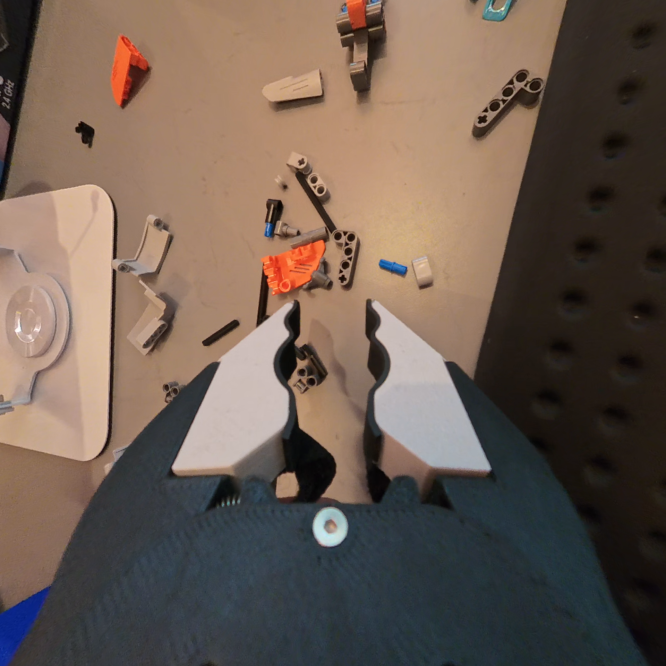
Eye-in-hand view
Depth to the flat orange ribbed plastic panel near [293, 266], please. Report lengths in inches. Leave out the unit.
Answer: 6.9
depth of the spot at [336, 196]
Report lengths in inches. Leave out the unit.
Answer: 6.7
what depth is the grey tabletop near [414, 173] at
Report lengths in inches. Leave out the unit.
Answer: 6.2
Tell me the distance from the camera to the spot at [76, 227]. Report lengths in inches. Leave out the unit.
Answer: 9.2
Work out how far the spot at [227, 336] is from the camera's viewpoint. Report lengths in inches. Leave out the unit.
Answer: 7.6
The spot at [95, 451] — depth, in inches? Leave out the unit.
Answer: 8.9
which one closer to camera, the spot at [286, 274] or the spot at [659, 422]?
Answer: spot at [659, 422]
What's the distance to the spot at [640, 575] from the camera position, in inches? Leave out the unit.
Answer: 4.4
